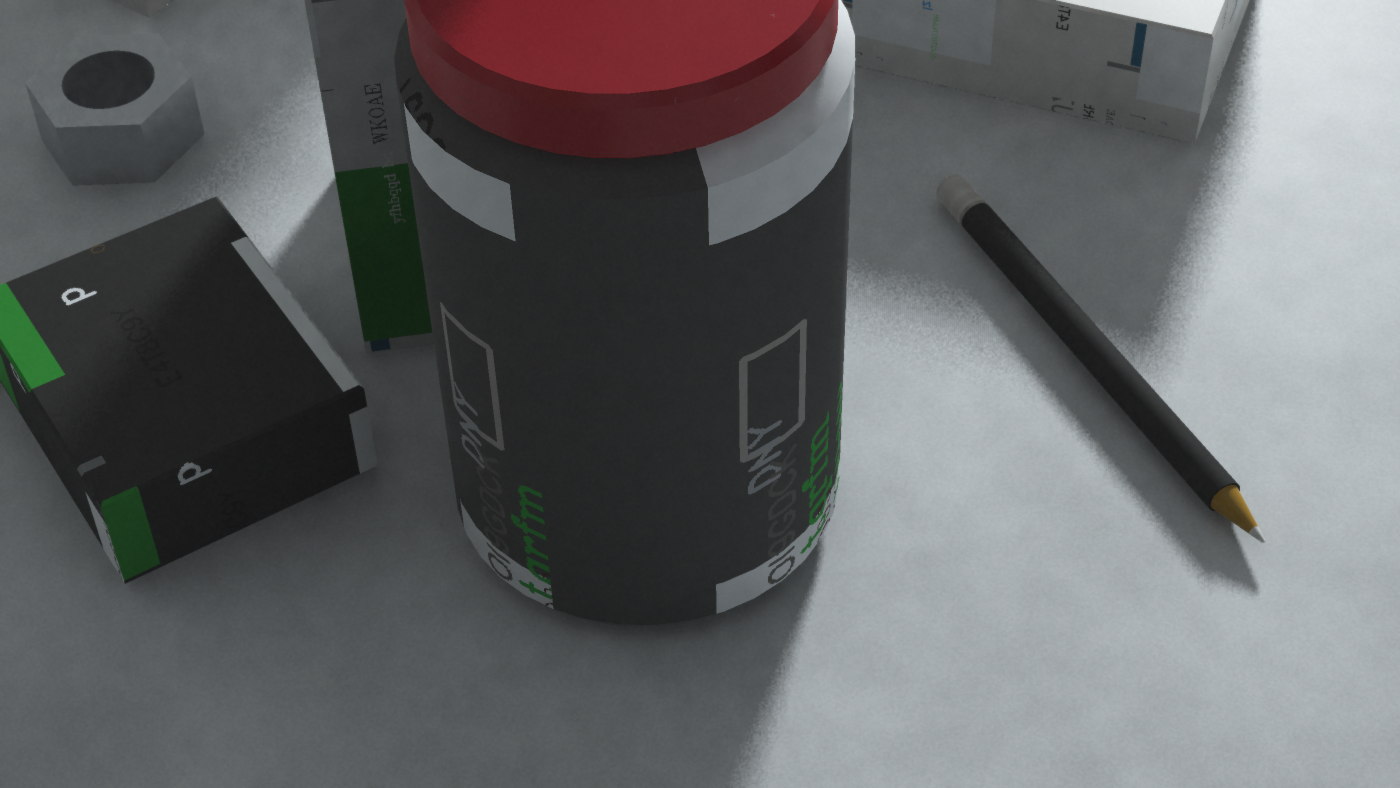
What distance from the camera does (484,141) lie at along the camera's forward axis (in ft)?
1.398

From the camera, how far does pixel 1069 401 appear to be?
56.3 centimetres

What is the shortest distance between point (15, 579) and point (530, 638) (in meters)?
0.120

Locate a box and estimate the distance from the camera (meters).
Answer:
(178, 387), 0.532 meters

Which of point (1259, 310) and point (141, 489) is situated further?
point (1259, 310)

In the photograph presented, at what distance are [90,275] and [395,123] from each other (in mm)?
89

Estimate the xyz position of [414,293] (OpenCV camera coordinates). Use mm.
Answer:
(-69, -24, 566)

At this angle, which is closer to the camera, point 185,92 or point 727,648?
point 727,648

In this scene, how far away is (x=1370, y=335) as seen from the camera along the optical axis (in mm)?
576

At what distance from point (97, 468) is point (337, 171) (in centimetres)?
8.6

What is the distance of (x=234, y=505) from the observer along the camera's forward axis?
53.2cm

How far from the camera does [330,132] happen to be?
52.6 centimetres

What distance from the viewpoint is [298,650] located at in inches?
20.28

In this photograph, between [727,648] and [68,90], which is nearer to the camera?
[727,648]

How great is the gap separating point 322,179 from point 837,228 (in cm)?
20.7

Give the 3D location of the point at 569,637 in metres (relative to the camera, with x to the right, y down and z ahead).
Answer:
(-0.029, 0.054, 0.516)

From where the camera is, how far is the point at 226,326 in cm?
54.5

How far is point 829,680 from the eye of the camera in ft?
1.663
